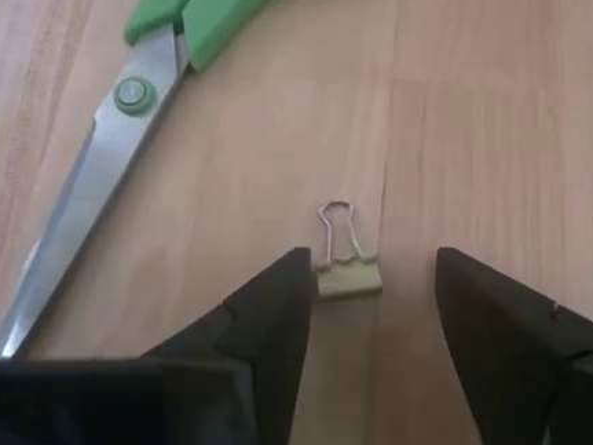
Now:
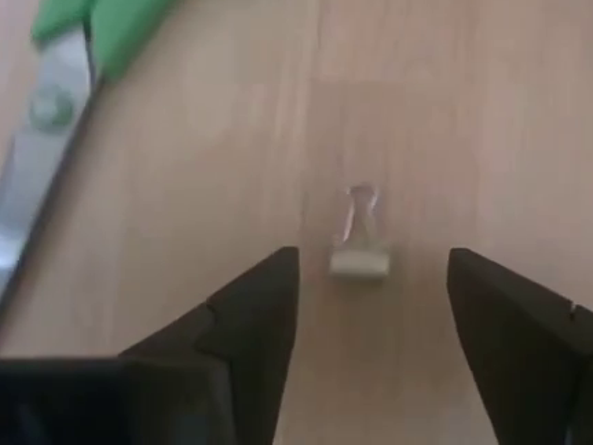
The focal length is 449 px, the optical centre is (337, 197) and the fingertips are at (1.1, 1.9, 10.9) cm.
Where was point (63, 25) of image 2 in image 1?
[156, 22]
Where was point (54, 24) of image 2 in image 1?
[147, 20]
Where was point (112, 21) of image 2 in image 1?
[202, 15]
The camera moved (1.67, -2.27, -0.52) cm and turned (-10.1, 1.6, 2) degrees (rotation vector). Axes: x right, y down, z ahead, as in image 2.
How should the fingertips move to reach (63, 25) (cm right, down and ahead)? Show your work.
Match in image 1: (156, 22)
Lens distortion: small
With the camera's turn undone = (156, 22) rotated by (10.1, -1.6, -2) degrees = (116, -72)
Shift in y = -72 − 25 = -97 px
Pixels from centre = -72 − 197 = -269 px
Depth = (focal length × move down − pixels from centre × move ahead) ÷ shift = (449 × (-2.27) − (-269) × (-0.52)) ÷ (-97) = (-1019.23 − 139.88) ÷ (-97) = -1159.11 ÷ (-97) = 11.9 cm
Right of the camera = (x − centre x) × depth ÷ focal length = (63 − 337) × 11.9 ÷ 449 = -7.3 cm
Down from the camera = (y − centre y) × depth ÷ focal length = (25 − 197) × 11.9 ÷ 449 = -4.6 cm
From the fingertips = (right, down, depth) − fingertips = (-7.3, -4.6, 11.9) − (1.1, 1.9, 10.9) = (-8.4, -6.5, 1.0) cm
If I closed now, would that point be between the fingertips? no
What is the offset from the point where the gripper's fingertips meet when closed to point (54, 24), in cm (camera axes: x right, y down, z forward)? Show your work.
Match in image 1: (147, 20)
Lens distortion: small
With the camera's turn undone = (147, 20) rotated by (10.1, -1.6, -2) degrees = (105, -75)
Shift in y = -75 − 24 = -99 px
Pixels from centre = -75 − 197 = -272 px
Depth = (focal length × move down − pixels from centre × move ahead) ÷ shift = (449 × (-2.27) − (-272) × (-0.52)) ÷ (-99) = (-1019.23 − 141.44) ÷ (-99) = -1160.67 ÷ (-99) = 11.7 cm
Right of the camera ≈ -7.5 cm
Down from the camera ≈ -4.6 cm
From the fingertips = (right, down, depth) − fingertips = (-7.5, -4.6, 11.7) − (1.1, 1.9, 10.9) = (-8.6, -6.5, 0.8) cm
If I closed now, would that point be between the fingertips? no
